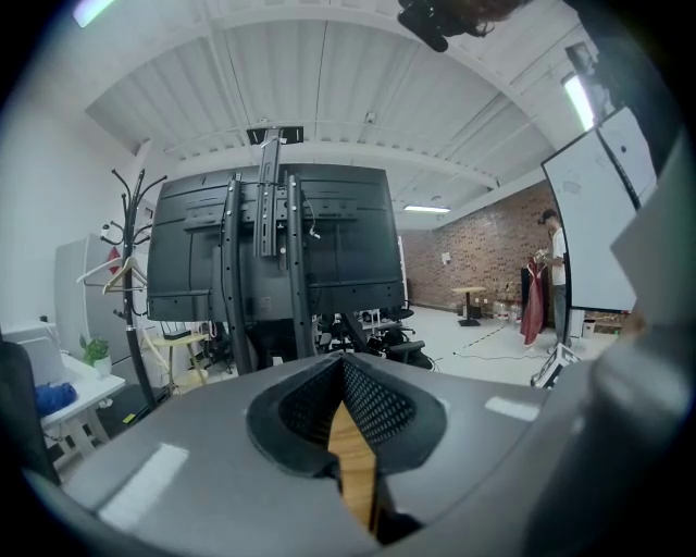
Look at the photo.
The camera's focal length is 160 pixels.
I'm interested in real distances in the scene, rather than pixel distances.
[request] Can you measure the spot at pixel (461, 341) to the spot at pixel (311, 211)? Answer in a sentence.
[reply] Measured in 3D, the distance from the spot at pixel (461, 341) to the spot at pixel (311, 211) is 2.95 meters.
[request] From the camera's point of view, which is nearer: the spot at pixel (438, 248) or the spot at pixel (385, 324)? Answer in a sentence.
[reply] Comparing the spot at pixel (438, 248) and the spot at pixel (385, 324), the smaller distance from the camera belongs to the spot at pixel (385, 324).
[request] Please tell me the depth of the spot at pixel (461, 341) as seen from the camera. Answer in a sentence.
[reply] The spot at pixel (461, 341) has a depth from the camera of 2.26 meters.
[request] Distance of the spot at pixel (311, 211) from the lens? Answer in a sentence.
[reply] From where the picture was taken, the spot at pixel (311, 211) is about 0.55 meters away.
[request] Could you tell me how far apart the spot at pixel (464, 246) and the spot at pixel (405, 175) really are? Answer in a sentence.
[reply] The 3D distance between the spot at pixel (464, 246) and the spot at pixel (405, 175) comes to 2.42 meters.
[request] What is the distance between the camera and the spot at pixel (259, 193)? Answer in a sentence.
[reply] The range from the camera to the spot at pixel (259, 193) is 0.51 meters.
